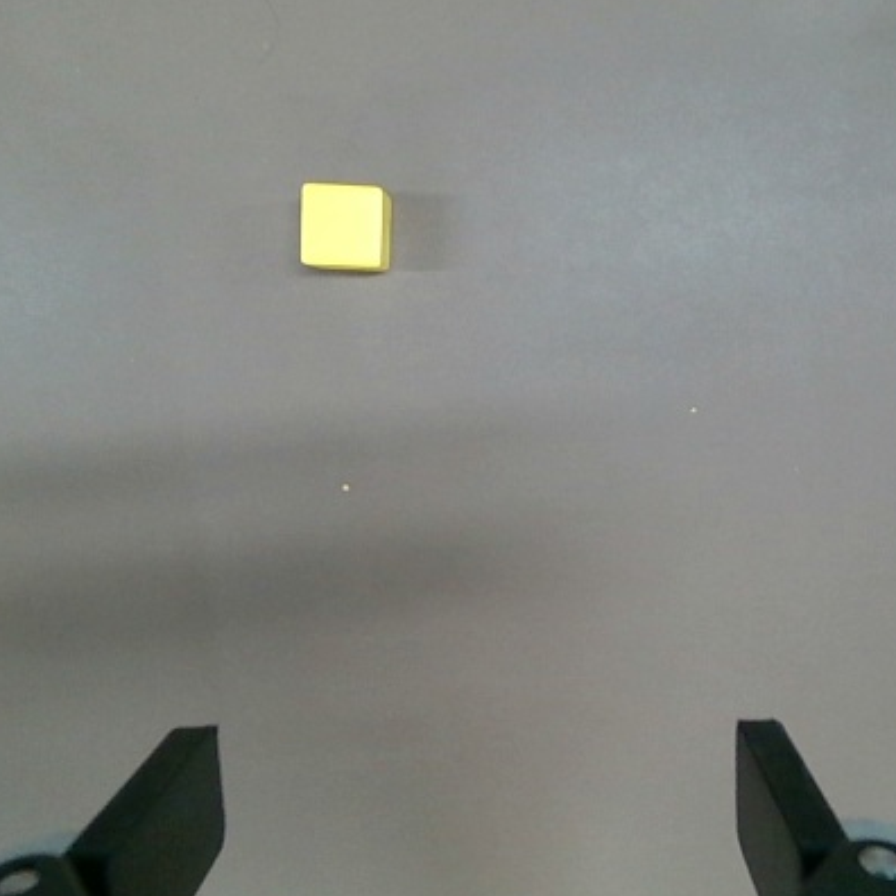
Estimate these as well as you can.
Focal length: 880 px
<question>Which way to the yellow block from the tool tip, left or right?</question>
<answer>left</answer>
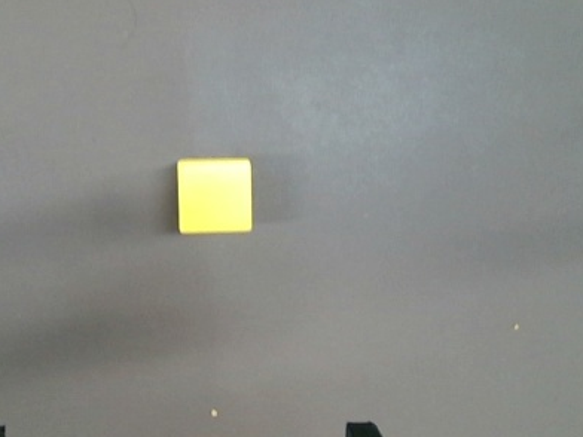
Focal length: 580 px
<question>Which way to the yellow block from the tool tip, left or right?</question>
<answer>right</answer>
